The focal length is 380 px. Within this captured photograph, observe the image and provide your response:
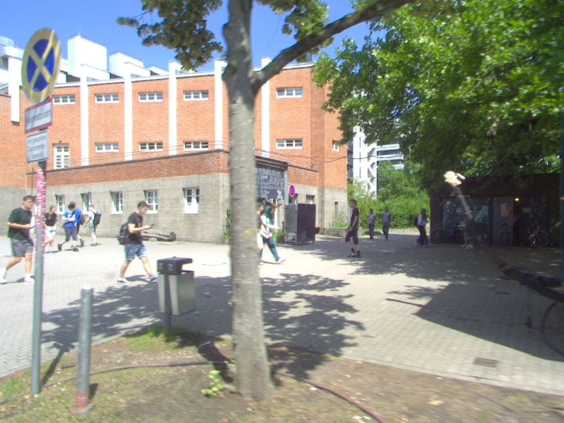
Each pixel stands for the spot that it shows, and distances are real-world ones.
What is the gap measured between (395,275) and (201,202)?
12117mm

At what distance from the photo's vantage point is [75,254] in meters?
14.7

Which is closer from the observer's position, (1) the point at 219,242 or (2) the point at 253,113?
(2) the point at 253,113

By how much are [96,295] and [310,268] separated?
16.2 ft

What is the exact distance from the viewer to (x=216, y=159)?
58.7ft

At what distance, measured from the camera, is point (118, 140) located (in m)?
28.1

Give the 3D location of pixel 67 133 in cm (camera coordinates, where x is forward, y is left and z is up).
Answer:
(2867, 1539, 540)

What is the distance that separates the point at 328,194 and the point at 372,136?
42.5ft

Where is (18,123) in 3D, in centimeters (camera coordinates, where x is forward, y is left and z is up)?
(2741, 1789, 575)

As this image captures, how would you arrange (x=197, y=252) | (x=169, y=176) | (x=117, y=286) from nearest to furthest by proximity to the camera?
(x=117, y=286)
(x=197, y=252)
(x=169, y=176)

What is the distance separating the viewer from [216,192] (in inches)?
705

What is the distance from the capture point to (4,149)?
87.9ft

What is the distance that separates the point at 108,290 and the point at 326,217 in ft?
60.9

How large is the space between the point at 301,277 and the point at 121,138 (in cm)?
2345

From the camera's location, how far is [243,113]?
295cm

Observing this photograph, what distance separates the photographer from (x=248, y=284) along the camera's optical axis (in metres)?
8.08

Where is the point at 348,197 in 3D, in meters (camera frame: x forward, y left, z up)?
(33.70, -5.91, 1.17)

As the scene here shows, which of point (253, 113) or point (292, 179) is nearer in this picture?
point (253, 113)

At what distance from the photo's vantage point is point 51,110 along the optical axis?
332 cm

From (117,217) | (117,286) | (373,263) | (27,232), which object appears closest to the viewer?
(117,286)

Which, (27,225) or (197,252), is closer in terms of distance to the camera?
(27,225)

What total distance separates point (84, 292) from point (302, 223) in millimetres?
11109

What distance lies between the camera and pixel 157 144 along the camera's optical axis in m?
27.7
